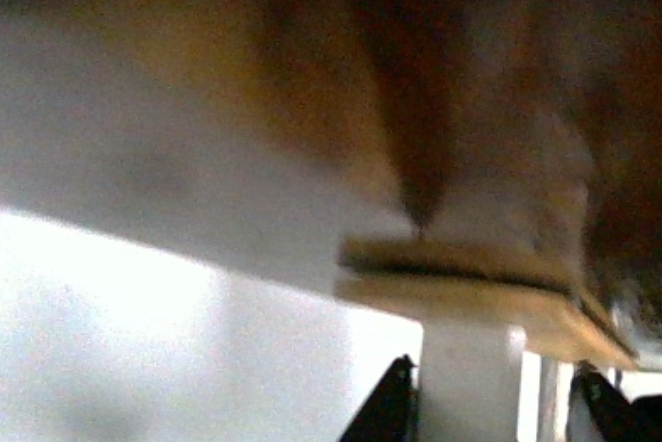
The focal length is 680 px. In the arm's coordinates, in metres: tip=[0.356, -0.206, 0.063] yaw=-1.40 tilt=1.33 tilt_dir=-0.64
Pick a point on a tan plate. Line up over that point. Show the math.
Tan plate: pixel (472, 289)
Spot straight below the gripper: (478, 366)
Error right in the image ≈ -0.020 m
Error up in the image ≈ 0.009 m
Image right, in the arm's axes = (cos(yaw), sin(yaw)) = (cos(-1.40), sin(-1.40)) = (0.170, -0.985)
Image up, in the arm's axes = (-sin(yaw), cos(yaw)) = (0.985, 0.170)
Move = error right × image right + error up × image up = -0.020 × (0.170, -0.985) + 0.009 × (0.985, 0.170) = (0.005, 0.021) m
New position = tip + move = (0.356, -0.206) + (0.005, 0.021) = (0.361, -0.185) m
Distance to move = √(0.005² + 0.021²) = 0.022 m
Lined up to begin with (within 0.02 m)? 0.022 ≥ 0.02, so no
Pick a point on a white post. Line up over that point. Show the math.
White post: pixel (472, 419)
Spot straight below the gripper: (478, 366)
Error right in the image ≈ -0.017 m
Error up in the image ≈ -0.006 m
Image right, in the arm's axes = (cos(yaw), sin(yaw)) = (cos(-1.40), sin(-1.40)) = (0.170, -0.985)
Image up, in the arm's axes = (-sin(yaw), cos(yaw)) = (0.985, 0.170)
Move = error right × image right + error up × image up = -0.017 × (0.170, -0.985) + (-0.006) × (0.985, 0.170) = (-0.009, 0.016) m
New position = tip + move = (0.356, -0.206) + (-0.009, 0.016) = (0.347, -0.190) m
Distance to move = √((-0.009)² + 0.016²) = 0.018 m
Lined up to begin with (within 0.02 m)? 0.018 < 0.02, so yes
